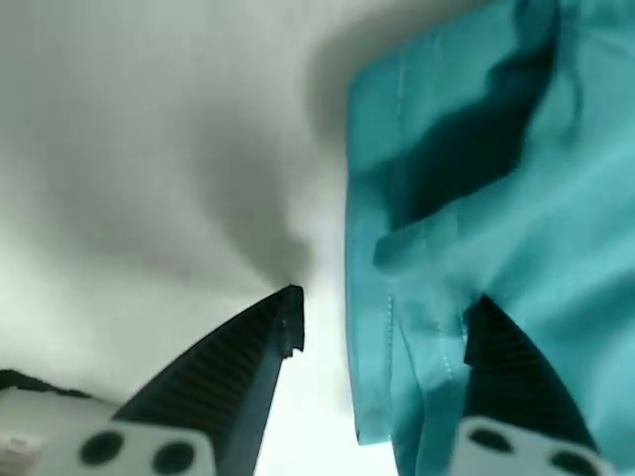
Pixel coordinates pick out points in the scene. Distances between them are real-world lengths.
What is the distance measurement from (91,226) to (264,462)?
105mm

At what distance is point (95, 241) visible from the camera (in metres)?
0.117

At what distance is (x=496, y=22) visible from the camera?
84mm

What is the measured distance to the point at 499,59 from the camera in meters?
0.088

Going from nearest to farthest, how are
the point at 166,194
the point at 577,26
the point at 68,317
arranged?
1. the point at 577,26
2. the point at 166,194
3. the point at 68,317

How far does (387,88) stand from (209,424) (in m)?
0.073

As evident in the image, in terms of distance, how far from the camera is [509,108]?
9.4cm

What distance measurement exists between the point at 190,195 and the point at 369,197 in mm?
43

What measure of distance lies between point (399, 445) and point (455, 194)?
0.293 feet

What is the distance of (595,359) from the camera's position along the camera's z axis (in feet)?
0.422

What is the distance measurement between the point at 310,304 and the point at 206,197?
0.129ft

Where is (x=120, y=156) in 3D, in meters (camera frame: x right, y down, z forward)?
(-0.048, -0.019, 0.104)

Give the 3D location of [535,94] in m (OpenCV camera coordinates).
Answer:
(0.042, -0.029, 0.091)

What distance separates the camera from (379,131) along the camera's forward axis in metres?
0.096

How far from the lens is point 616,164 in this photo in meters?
0.097

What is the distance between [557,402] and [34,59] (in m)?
0.125

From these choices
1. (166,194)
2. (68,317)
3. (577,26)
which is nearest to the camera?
(577,26)

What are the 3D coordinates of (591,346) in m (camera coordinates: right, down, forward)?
(0.075, 0.031, 0.127)

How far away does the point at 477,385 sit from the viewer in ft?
0.287

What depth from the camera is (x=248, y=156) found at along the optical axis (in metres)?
0.100

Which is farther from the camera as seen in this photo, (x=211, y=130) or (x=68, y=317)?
(x=68, y=317)

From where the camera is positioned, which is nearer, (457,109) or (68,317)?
(457,109)

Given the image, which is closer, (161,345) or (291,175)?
(291,175)
